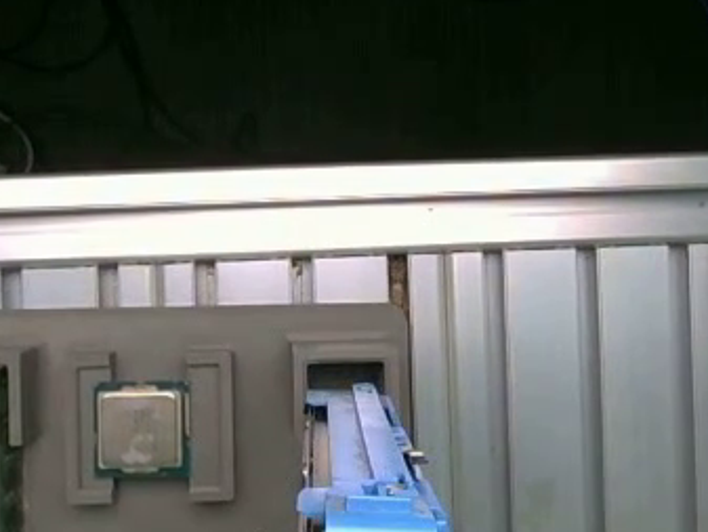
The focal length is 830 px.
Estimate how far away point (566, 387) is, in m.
0.350
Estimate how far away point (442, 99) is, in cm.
119.4
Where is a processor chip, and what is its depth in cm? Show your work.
Position in the image: (139, 419)
Edges: (141, 385), (141, 476)
Size in pixels = 476 - 385 = 91 px
Actual size ~ 3.5 cm
Distance from the camera = focal length * actual size / size in pixels = 830 * 3.5 / 91 = 31.9 cm
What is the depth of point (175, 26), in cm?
117.6
